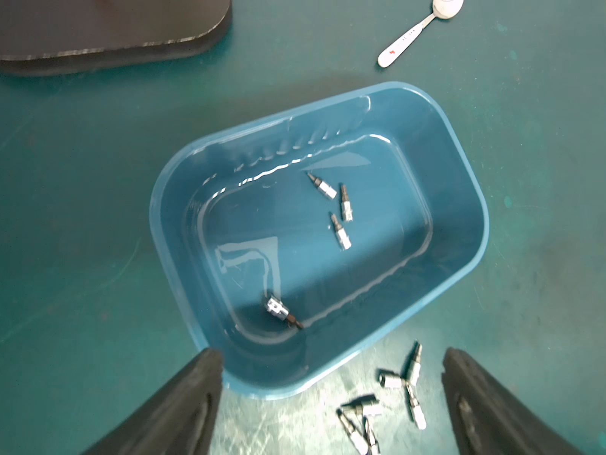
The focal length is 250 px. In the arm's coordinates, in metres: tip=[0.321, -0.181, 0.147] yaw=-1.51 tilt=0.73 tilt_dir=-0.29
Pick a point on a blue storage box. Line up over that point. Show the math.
Blue storage box: pixel (242, 231)
Spot straight below the gripper: (289, 317)
Error right in the image ≈ -0.042 m
Error up in the image ≈ 0.069 m
Image right, in the arm's axes = (cos(yaw), sin(yaw)) = (cos(-1.51), sin(-1.51)) = (0.061, -0.998)
Image up, in the arm's axes = (-sin(yaw), cos(yaw)) = (0.998, 0.061)
Move = error right · image right + error up · image up = -0.042 · (0.061, -0.998) + 0.069 · (0.998, 0.061) = (0.066, 0.046) m
Target = tip + move = (0.321, -0.181) + (0.066, 0.046) = (0.387, -0.135) m
Length of the move = √(0.066² + 0.046²) = 0.080 m
Lined up to begin with (within 0.02 m)? 0.080 ≥ 0.02, so no
